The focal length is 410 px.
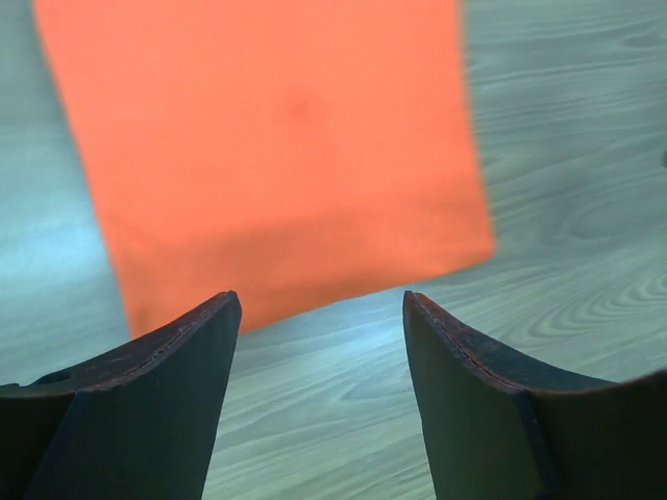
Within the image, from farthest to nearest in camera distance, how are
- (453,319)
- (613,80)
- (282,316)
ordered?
(613,80) → (282,316) → (453,319)

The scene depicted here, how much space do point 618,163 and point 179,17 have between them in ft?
1.14

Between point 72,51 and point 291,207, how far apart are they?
0.15 metres

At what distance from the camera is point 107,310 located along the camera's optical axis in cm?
22.8

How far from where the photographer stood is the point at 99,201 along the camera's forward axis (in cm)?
22.6

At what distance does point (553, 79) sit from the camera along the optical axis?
317 millimetres

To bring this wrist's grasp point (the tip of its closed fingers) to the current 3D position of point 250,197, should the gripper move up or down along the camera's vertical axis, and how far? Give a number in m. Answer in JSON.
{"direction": "up", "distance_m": 0.052}

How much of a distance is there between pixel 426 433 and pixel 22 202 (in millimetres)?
231

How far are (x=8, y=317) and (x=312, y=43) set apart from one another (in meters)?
0.24

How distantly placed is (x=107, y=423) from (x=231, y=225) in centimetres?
18.8

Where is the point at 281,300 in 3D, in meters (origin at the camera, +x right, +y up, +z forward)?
(-0.034, -0.028, 0.257)

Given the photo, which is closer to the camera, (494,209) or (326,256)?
(326,256)

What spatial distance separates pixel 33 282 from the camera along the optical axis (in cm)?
21.7

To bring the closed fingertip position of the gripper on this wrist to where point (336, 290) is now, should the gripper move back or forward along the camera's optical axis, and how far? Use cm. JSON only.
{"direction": "forward", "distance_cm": 11.8}

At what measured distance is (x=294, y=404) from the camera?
0.856 ft

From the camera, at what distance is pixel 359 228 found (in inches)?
10.67

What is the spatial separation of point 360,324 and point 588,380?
0.673 ft

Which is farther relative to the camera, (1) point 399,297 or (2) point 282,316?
(1) point 399,297

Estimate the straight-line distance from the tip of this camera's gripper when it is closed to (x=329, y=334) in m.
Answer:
0.12

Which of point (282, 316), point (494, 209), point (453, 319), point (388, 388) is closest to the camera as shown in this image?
point (453, 319)

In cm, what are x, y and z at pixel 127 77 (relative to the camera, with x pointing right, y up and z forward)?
(-11.8, 10.1, 22.9)

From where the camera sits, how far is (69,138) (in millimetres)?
221

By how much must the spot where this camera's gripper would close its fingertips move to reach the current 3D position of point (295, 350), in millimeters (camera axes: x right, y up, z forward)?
(-20, -44, 111)

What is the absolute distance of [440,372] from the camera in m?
0.10

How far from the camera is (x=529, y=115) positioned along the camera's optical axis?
310 millimetres

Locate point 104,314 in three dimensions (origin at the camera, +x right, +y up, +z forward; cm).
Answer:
(-13.0, -3.3, 22.8)

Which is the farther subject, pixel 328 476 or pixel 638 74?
pixel 638 74
